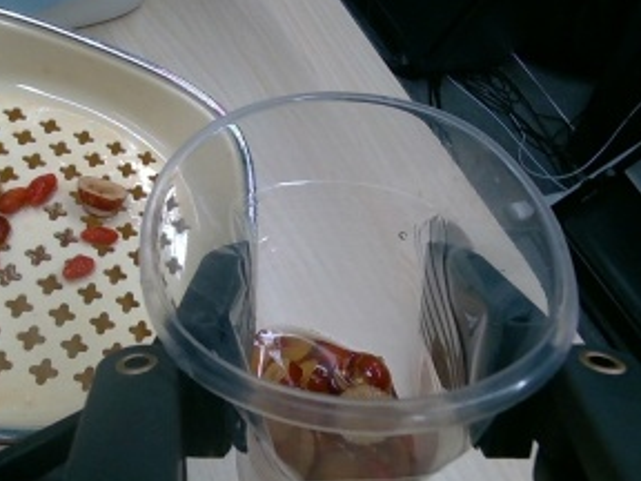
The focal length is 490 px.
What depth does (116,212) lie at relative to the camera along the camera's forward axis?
0.574ft

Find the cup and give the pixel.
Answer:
[359,194]

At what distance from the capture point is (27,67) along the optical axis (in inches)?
7.03

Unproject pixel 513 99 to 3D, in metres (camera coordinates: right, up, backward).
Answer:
(0.869, 0.640, -2.244)

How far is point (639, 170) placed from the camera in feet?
3.692

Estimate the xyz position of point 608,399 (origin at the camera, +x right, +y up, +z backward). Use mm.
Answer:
(37, -21, -64)

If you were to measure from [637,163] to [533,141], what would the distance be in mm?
1054

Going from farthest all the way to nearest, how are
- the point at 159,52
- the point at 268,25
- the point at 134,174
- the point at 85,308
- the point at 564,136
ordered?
the point at 564,136, the point at 268,25, the point at 159,52, the point at 134,174, the point at 85,308

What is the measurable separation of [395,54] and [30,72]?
1.817 meters

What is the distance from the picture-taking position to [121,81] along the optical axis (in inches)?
7.44

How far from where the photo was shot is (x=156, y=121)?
0.198 meters

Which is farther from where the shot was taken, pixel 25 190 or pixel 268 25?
pixel 268 25

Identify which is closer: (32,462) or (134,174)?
(32,462)

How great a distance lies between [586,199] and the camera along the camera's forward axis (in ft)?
3.677

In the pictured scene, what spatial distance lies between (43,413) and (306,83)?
0.382 metres

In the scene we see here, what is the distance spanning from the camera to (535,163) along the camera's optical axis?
6.664ft

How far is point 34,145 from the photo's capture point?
0.175 metres

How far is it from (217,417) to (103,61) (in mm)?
161
